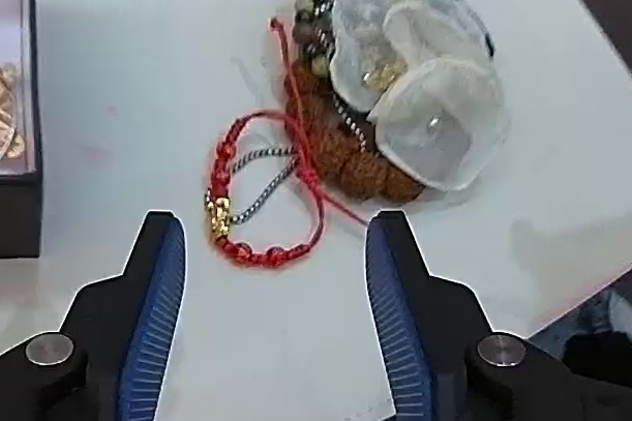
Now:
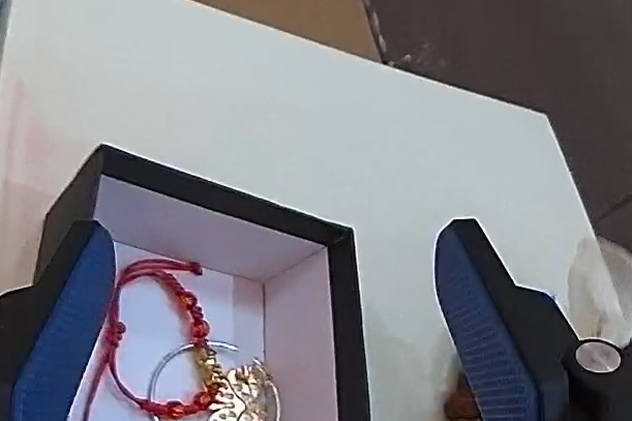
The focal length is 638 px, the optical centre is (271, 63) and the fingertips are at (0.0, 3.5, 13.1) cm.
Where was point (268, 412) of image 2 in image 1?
[10, 113]
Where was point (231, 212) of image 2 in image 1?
out of view
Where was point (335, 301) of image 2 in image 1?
out of view
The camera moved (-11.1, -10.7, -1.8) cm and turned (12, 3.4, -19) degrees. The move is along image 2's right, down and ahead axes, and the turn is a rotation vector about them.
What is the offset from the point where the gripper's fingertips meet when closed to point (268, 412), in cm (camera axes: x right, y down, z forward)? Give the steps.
Match in image 1: (10, 113)
Lens distortion: large, but it has little effect on this depth
With the camera's turn undone = (10, 113) rotated by (-12, -3.4, 19) degrees = (-67, 152)
Parallax in x = -67 - 268 = -335 px
Pixels from centre = -67 - 271 = -338 px
Depth = (focal length * move right - pixels from centre * move ahead) / parallax = (638 * (-11.1) - (-338) * (-1.8)) / (-335) = (-7081.8 - 608.4) / (-335) = -7690.2 / (-335) = 23.0 cm
Right of the camera: about -0.1 cm
Down from the camera: about 14.1 cm
From the fingertips = (right, down, depth) - fingertips = (-0.1, 14.1, 23.0) - (0.0, 3.5, 13.1) = (-0.1, 10.6, 9.9) cm
Is that point where the fingertips would close? no
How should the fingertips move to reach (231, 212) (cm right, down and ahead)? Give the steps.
Match in image 1: out of view, so can't triangulate
Estimated depth: about 22.0 cm
Right of the camera = (x - centre x) * depth / focal length = (231 - 271) * 22.0 / 638 = -1.4 cm
Down from the camera = (y - centre y) * depth / focal length = (212 - 63) * 22.0 / 638 = 5.1 cm
From the fingertips = (right, down, depth) - fingertips = (-1.4, 5.1, 22.0) - (0.0, 3.5, 13.1) = (-1.4, 1.6, 8.9) cm
Is that point where the fingertips would close? no
